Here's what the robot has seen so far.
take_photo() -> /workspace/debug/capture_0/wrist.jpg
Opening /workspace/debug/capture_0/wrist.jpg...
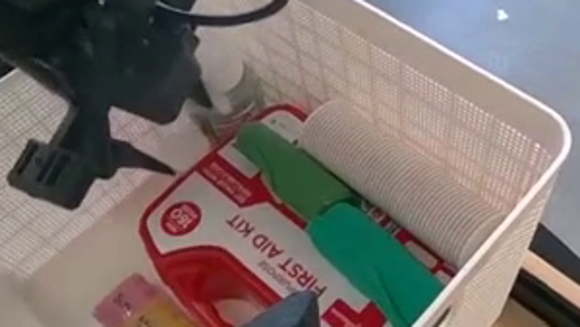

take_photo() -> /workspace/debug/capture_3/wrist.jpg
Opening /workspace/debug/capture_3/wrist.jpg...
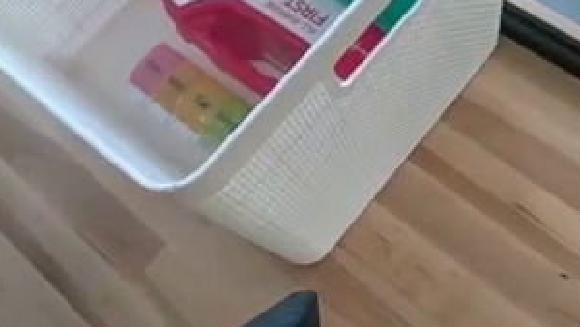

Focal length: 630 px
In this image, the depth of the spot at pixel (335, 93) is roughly 35.6 centimetres.
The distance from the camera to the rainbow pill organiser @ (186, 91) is 58.6 centimetres.
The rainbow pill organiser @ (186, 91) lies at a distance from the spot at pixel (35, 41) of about 14.8 centimetres.
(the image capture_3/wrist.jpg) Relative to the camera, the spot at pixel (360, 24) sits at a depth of 33.0 centimetres.
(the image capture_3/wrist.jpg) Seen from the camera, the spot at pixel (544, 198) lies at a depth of 45.5 centimetres.
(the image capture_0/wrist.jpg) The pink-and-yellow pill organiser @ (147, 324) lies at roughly 52.3 centimetres from the camera.
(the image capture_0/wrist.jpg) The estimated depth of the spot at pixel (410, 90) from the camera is 40.2 centimetres.
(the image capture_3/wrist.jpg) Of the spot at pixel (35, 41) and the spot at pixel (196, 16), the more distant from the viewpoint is the spot at pixel (35, 41).
